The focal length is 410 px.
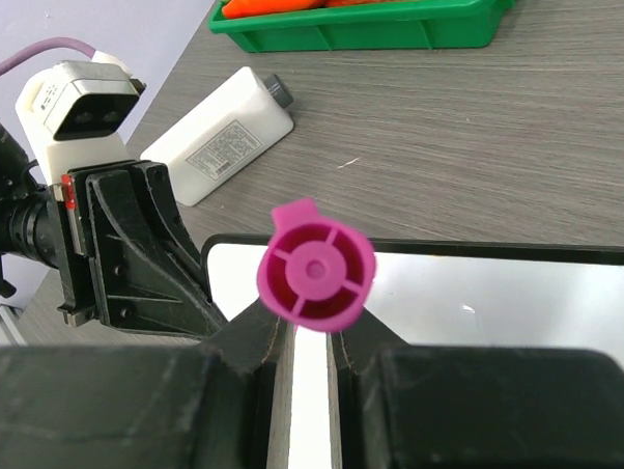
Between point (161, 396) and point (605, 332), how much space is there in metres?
0.148

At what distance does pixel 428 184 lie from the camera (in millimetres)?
335

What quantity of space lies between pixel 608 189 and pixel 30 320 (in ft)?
2.306

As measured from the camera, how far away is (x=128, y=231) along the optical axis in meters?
0.240

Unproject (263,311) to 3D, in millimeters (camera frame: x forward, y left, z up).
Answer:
(101, 12, -19)

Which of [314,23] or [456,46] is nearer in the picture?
[456,46]

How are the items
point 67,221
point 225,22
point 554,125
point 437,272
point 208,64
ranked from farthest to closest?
point 208,64 → point 225,22 → point 554,125 → point 67,221 → point 437,272

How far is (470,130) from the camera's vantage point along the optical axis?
1.096 ft

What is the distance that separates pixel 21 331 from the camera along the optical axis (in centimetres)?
58.9

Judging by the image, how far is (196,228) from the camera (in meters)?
0.470

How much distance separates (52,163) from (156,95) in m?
0.471

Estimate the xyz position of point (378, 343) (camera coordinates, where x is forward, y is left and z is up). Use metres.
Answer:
(0.082, -0.013, -0.022)

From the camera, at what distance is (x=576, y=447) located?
0.030m

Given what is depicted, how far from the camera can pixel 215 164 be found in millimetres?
447

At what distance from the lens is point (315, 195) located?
0.395 meters

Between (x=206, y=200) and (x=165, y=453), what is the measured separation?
46.8cm

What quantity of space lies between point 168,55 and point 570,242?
686 mm

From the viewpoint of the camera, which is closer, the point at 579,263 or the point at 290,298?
the point at 290,298

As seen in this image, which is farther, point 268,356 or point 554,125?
point 554,125

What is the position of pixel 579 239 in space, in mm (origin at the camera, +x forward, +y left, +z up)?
(260, -175, -3)

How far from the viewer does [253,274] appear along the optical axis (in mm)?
224

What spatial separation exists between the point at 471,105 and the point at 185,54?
0.502 m

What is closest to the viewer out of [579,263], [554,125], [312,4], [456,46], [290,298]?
[290,298]
